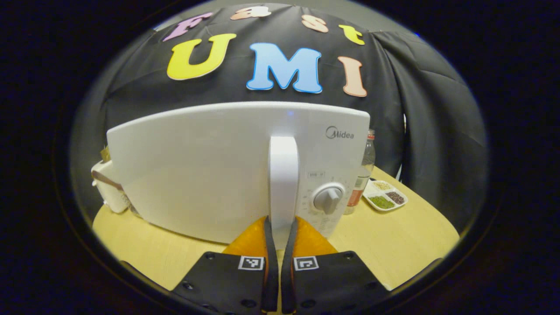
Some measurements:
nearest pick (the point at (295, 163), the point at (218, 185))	The point at (295, 163)
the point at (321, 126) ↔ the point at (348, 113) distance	3.6 centimeters
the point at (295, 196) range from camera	11.1 centimeters
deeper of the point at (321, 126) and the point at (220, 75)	The point at (220, 75)
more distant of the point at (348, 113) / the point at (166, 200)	The point at (166, 200)
